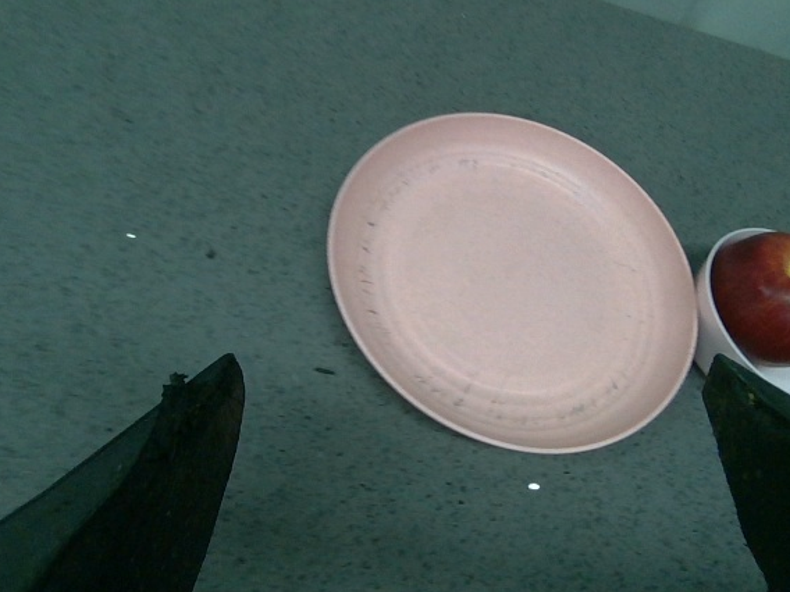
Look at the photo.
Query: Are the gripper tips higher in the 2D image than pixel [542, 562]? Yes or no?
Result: Yes.
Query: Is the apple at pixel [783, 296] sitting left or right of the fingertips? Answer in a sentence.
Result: To grasp the apple at pixel [783, 296], the jaws have to slide right.
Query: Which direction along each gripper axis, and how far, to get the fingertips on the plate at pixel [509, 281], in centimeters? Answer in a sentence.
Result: It's 4.7 cm to the right, 11.0 cm down and 21.7 cm forward in the gripper's frame.
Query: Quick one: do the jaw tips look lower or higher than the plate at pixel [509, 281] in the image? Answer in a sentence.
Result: The jaw tips are lower in the image.
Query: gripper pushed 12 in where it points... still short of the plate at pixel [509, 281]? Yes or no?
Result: No.
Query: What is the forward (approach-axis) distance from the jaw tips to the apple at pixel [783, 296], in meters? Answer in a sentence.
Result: Measured along the approach axis, the fingertips are short of the apple at pixel [783, 296] by 0.179 m.
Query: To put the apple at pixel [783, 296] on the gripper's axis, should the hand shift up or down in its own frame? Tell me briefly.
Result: It's down.
